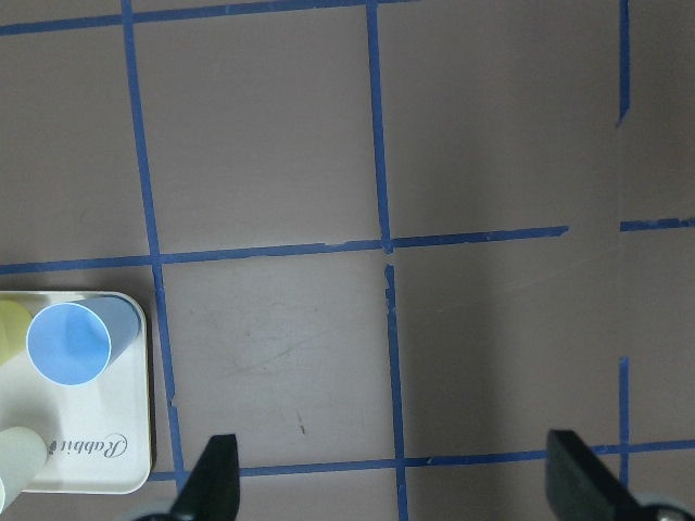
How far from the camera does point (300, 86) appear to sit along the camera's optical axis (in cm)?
50.1

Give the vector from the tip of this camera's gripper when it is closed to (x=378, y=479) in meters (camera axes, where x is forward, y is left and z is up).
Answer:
(0.391, -0.018, -0.180)

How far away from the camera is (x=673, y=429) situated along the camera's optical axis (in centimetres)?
54.1

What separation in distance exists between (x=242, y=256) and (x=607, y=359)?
1.309 ft

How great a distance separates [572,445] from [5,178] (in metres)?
0.58

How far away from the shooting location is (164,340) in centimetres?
53.6

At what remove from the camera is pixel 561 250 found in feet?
1.70

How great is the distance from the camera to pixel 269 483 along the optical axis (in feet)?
1.82

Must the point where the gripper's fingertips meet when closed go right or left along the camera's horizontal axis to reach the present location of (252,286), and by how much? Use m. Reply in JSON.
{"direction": "left", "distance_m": 0.115}

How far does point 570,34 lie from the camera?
49.2 centimetres

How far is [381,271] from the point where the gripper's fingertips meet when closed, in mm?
367

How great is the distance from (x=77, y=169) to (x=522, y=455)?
21.95 inches

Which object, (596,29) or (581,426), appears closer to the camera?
(596,29)

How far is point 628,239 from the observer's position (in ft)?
1.69

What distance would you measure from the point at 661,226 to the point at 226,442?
0.52 meters

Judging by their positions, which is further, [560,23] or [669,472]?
[669,472]

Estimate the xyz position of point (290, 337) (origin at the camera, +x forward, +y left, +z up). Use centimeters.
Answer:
(53.4, 6.4, -7.9)

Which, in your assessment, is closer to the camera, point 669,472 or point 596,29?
point 596,29

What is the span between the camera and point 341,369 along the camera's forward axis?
0.54m

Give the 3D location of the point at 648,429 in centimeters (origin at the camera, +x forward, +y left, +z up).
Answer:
(54.1, -32.1, -18.0)

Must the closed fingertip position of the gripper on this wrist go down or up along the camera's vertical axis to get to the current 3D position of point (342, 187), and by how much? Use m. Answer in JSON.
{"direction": "up", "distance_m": 0.134}

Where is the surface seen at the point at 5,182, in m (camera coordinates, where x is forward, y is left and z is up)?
(0.517, 0.355, 0.082)

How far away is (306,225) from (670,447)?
1.509ft

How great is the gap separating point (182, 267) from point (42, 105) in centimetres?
21.3

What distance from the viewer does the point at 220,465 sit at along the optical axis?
0.13 metres
